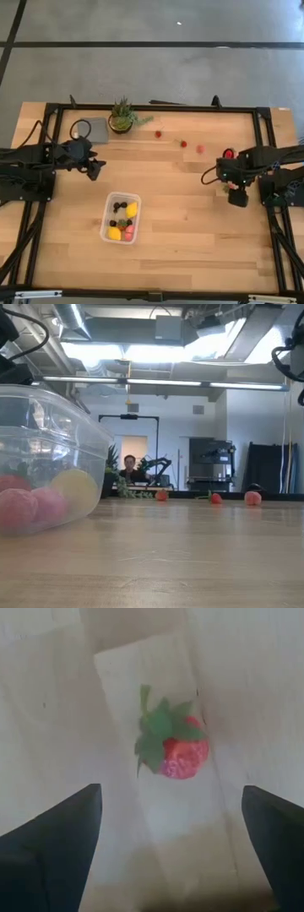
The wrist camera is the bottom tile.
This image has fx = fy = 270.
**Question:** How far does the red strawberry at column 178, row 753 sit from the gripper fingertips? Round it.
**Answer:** Approx. 1 inch

